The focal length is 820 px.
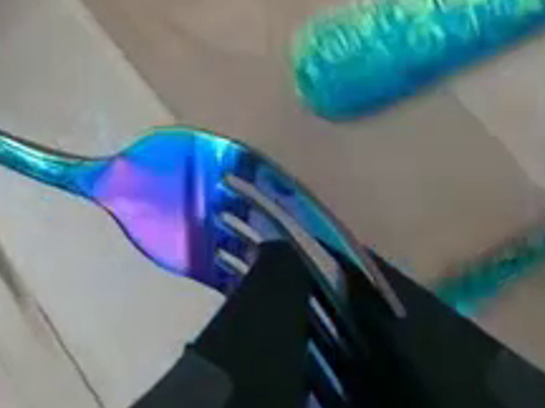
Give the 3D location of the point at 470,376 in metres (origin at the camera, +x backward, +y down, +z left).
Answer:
(-0.072, 0.015, -0.017)

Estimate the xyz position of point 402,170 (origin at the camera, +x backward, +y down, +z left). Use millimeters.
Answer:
(-140, -6, -22)

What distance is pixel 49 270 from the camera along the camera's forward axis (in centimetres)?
17.4

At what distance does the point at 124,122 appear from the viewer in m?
0.164

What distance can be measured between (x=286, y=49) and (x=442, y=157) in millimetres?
35

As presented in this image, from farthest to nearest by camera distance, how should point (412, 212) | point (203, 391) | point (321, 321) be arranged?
point (412, 212) → point (321, 321) → point (203, 391)

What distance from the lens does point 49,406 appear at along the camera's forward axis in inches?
6.89

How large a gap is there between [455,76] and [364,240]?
0.032m

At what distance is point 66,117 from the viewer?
170 mm

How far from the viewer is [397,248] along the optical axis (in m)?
0.141

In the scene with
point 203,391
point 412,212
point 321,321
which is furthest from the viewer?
point 412,212

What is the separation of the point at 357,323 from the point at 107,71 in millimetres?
96

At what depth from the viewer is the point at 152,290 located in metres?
0.163

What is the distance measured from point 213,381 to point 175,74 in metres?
0.099

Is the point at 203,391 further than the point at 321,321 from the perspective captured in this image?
No

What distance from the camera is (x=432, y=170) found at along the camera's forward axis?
138 millimetres

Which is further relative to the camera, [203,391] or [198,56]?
[198,56]

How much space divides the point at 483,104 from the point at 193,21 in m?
0.058

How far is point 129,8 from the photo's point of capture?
0.532ft

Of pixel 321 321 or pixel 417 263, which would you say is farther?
pixel 417 263

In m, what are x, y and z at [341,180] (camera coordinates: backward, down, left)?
(-0.146, -0.004, -0.012)

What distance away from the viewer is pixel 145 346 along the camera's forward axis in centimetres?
16.4

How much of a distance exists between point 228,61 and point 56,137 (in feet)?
0.142
